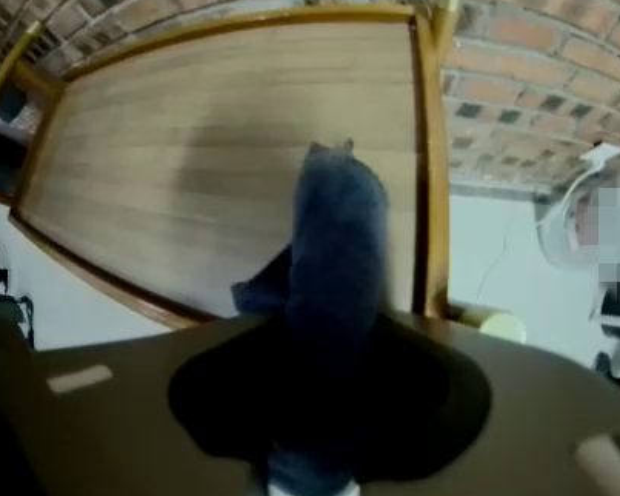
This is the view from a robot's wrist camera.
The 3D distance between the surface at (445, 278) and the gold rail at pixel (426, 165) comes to 3 inches.
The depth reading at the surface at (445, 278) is 4 inches.
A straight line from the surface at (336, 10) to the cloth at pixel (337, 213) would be 8 inches long.
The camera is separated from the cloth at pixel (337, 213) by 3 inches.
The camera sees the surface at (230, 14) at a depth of 8 inches.
